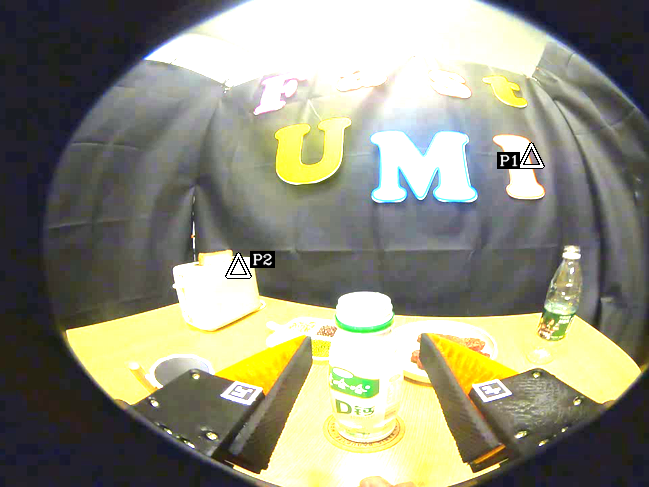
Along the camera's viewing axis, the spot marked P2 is 54.6 centimeters out.
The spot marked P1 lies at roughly 46.4 centimeters from the camera.
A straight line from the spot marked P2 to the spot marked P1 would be 103.4 centimeters long.
